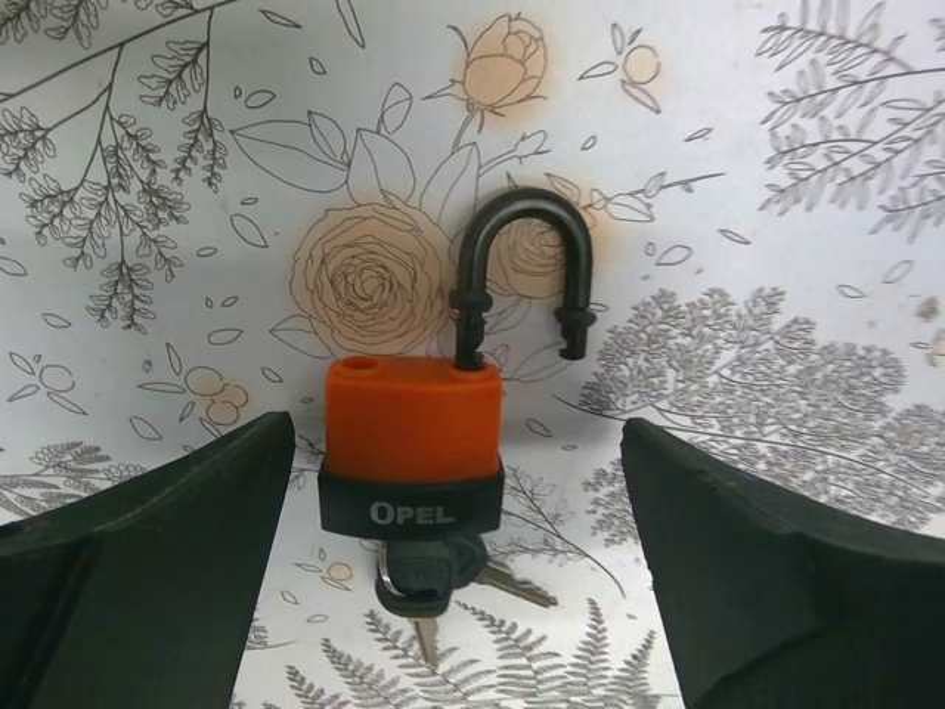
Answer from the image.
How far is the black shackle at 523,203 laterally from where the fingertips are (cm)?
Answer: The TCP must translate sideways to align with the black shackle at 523,203, by 1.5 cm right.
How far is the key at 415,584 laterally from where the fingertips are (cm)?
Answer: The TCP must translate sideways to align with the key at 415,584, by 1.1 cm left.
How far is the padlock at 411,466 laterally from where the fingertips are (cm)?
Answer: The TCP must translate sideways to align with the padlock at 411,466, by 1.0 cm left.
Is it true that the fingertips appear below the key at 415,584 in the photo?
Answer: No.
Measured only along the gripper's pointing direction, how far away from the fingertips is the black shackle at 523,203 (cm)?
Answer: Projected onto the approach axis, the distance from the fingertips to the black shackle at 523,203 comes to 2.6 cm.
